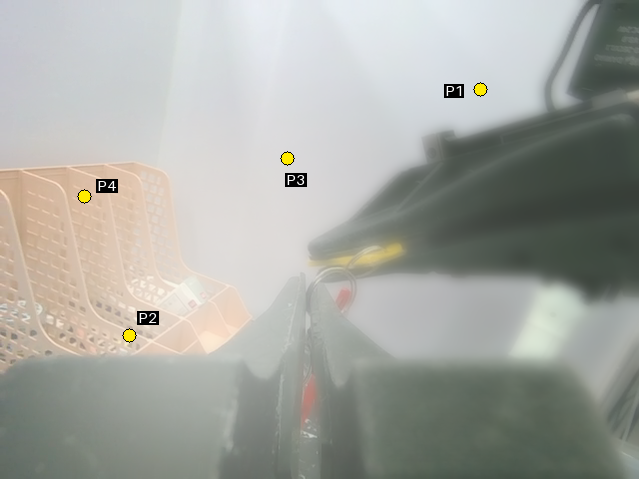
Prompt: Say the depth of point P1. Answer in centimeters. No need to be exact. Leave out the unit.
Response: 67

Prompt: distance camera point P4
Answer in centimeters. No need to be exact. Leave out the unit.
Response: 64

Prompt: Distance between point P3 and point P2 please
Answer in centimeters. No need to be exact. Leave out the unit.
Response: 44

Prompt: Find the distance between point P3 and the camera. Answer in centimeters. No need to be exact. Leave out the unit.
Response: 80

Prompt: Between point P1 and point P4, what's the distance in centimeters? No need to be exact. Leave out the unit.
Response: 69

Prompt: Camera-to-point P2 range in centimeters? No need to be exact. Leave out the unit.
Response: 59

